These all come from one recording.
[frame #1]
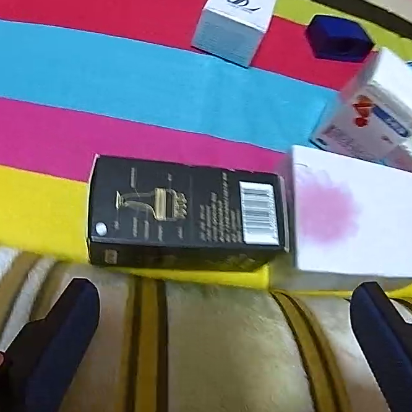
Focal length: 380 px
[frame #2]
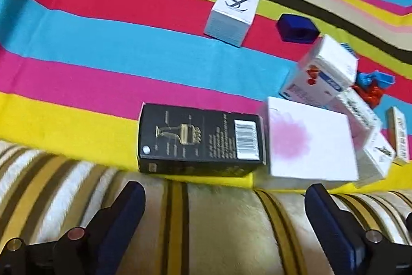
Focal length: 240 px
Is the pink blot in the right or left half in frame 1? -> right
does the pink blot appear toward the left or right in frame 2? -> right
